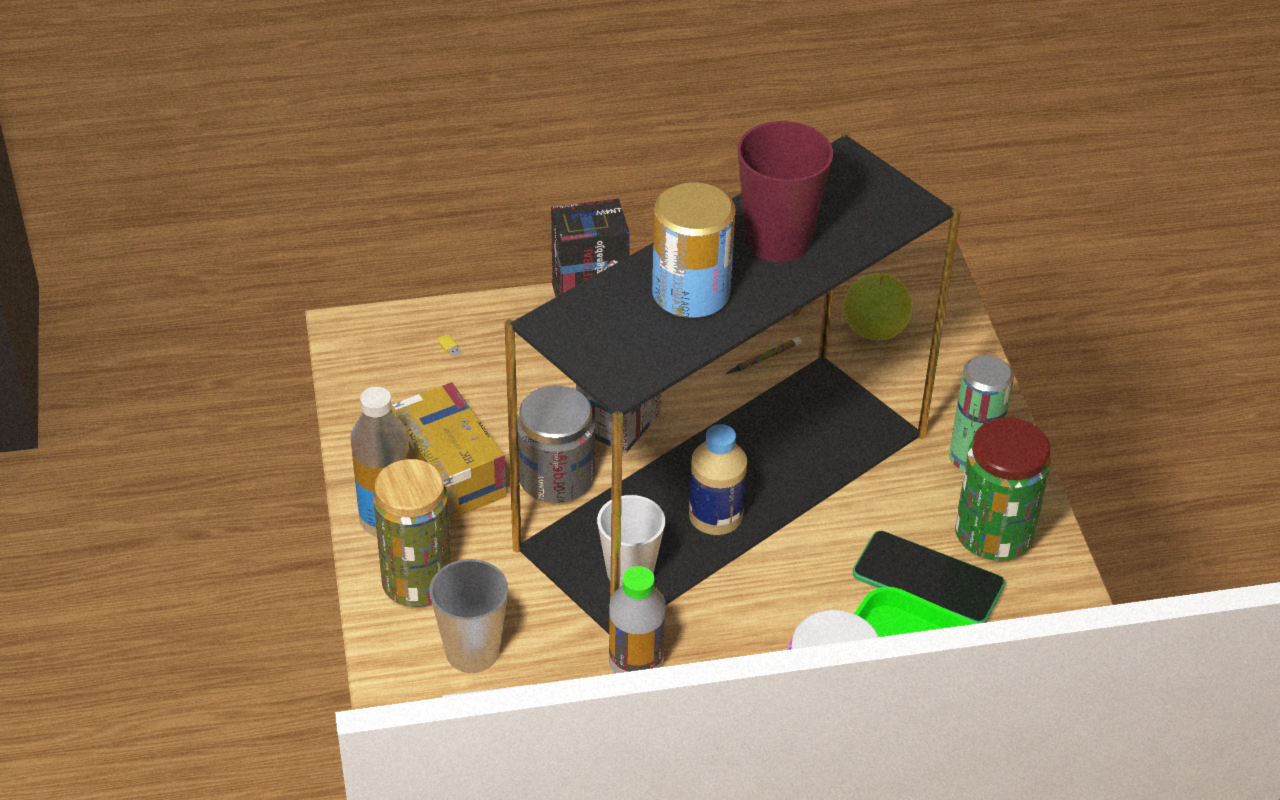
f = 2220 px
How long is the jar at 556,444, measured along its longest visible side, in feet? Approximately 0.4 feet
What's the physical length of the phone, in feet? Approximately 0.5 feet
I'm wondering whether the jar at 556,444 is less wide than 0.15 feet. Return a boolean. False
